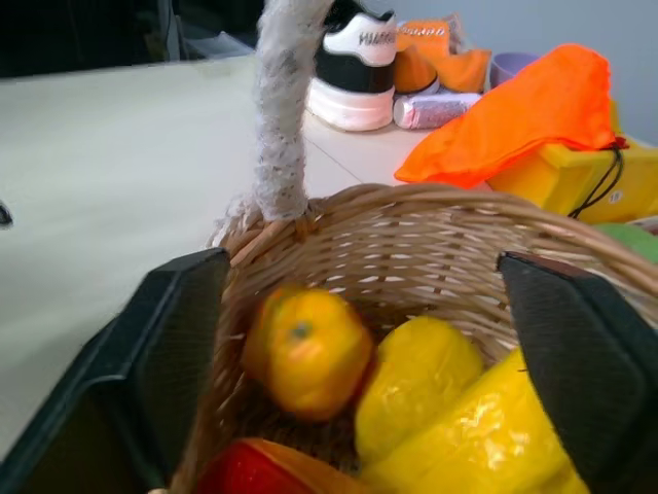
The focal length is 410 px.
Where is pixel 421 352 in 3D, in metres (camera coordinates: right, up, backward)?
(0.042, -0.046, -0.174)

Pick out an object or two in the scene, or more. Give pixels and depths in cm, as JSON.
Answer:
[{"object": "yellow-orange fruit", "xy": [305, 353], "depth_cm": 15.5}]

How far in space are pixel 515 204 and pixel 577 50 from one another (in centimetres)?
27.1

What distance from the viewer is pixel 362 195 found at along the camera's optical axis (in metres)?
0.18

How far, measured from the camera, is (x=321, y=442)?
0.19 meters

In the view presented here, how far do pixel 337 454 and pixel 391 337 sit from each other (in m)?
0.06

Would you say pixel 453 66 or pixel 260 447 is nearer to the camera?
pixel 260 447

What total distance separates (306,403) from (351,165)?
280mm

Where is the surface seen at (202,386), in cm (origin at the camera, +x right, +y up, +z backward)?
(-2.4, -2.8, -8.0)

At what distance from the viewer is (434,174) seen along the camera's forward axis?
0.37 m

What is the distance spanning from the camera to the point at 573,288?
2.88 inches

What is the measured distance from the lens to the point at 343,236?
186 mm

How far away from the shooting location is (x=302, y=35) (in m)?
0.11

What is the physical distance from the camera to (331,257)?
188 millimetres

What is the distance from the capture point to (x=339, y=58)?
42.1cm

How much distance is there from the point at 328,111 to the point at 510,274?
38.6 cm

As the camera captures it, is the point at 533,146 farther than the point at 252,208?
Yes

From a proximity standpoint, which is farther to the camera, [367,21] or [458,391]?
[367,21]
